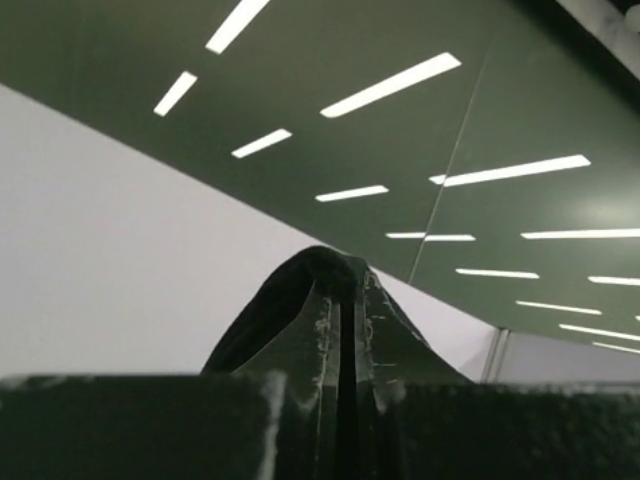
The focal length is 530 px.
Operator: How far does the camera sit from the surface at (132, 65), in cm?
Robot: 99.3
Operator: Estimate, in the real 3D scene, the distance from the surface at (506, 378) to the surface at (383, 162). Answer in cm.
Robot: 58.4
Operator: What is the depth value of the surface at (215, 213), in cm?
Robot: 95.5
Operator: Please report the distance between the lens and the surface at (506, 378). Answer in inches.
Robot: 48.1
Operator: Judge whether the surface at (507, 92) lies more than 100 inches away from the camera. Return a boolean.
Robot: False
